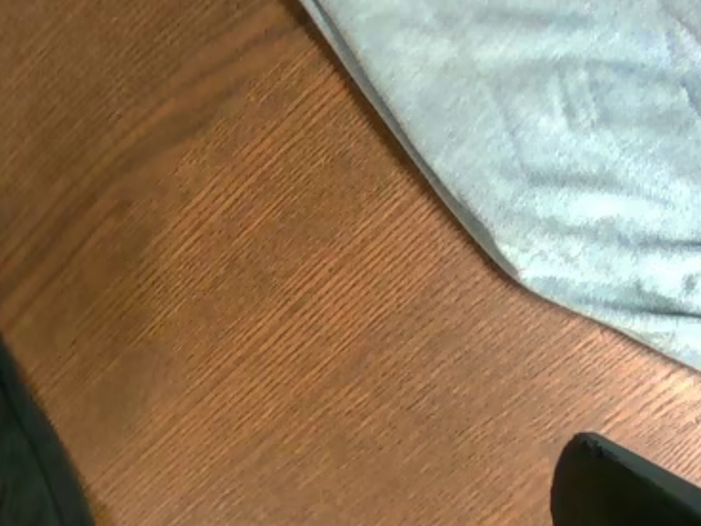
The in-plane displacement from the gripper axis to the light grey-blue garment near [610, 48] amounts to 11.4 cm right and 4.3 cm up.
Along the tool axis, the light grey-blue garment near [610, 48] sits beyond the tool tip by 14.3 cm.
